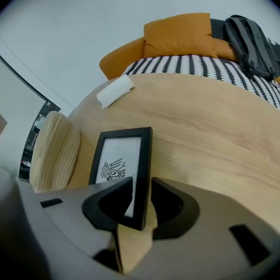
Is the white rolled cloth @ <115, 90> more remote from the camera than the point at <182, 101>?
Yes

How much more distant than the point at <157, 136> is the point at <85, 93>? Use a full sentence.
The depth of the point at <85, 93> minus the depth of the point at <157, 136> comes out to 761 millimeters.

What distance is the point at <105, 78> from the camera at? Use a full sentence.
In this image, the depth of the point at <105, 78> is roughly 984 millimeters.

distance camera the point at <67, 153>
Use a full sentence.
Looking through the camera, the point at <67, 153> is about 166 millimeters away.

